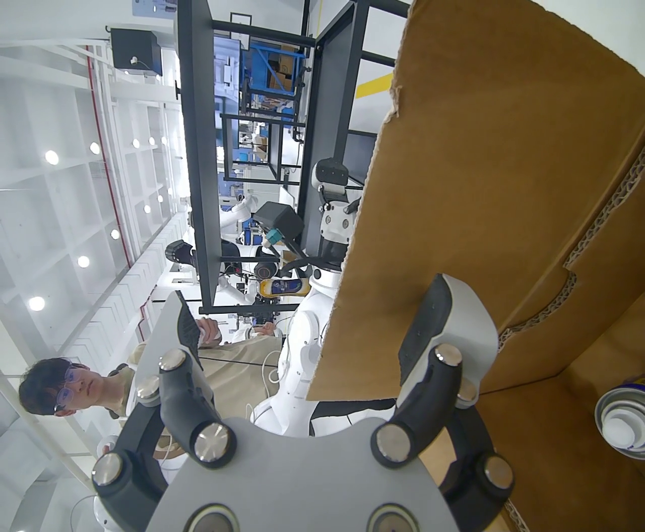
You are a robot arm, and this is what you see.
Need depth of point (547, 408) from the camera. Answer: Approx. 20.2cm.
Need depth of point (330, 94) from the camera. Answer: Approx. 66.6cm.
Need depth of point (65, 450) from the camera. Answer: Approx. 289.4cm.
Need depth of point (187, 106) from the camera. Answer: Approx. 49.1cm.
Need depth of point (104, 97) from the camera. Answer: Approx. 359.2cm.
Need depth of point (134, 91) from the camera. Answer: Approx. 382.3cm.
